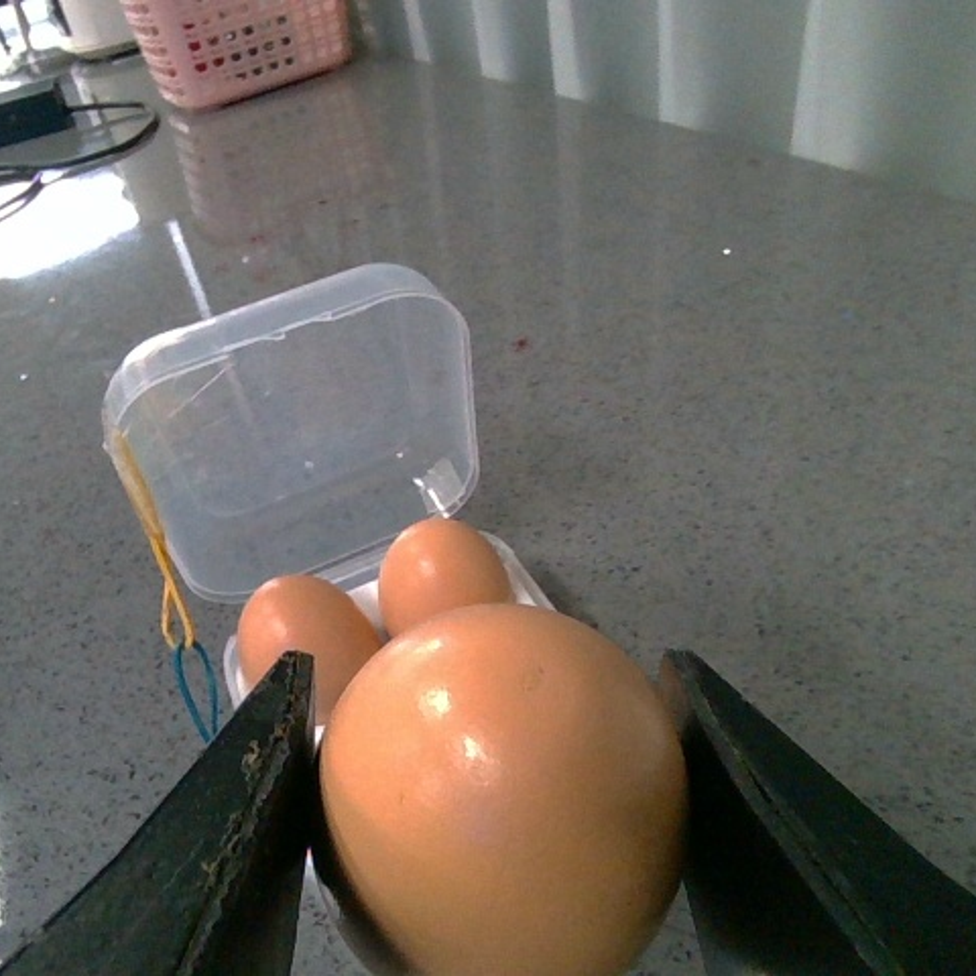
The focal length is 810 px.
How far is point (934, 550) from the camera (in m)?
0.280
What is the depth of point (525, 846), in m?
0.073
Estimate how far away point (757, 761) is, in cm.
7.7
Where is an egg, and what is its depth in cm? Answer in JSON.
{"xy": [505, 777], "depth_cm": 7.5}
